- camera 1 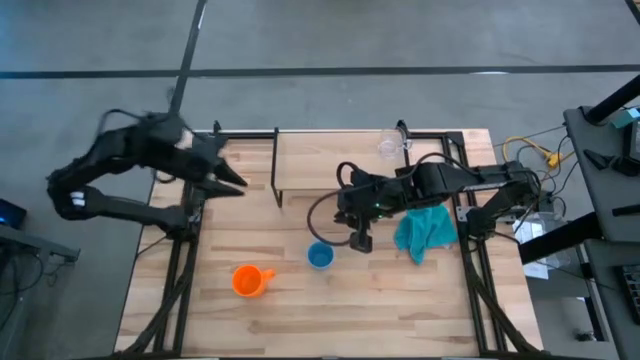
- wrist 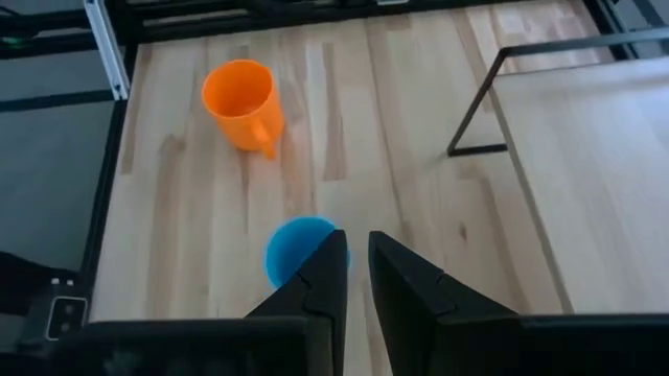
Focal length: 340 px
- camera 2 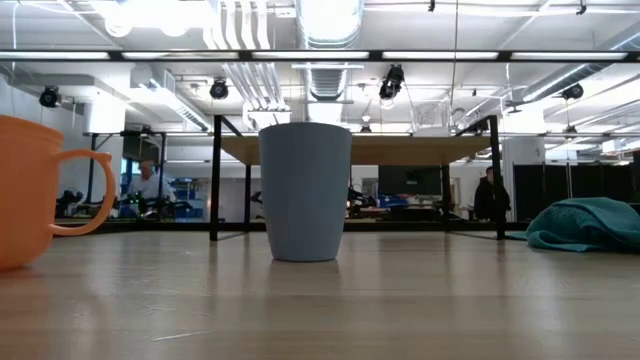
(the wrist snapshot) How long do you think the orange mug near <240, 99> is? 4.5 inches
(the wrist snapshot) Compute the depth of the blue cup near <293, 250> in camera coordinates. 14.6 inches
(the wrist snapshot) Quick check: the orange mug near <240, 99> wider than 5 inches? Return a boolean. false
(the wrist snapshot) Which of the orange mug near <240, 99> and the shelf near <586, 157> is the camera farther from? the orange mug
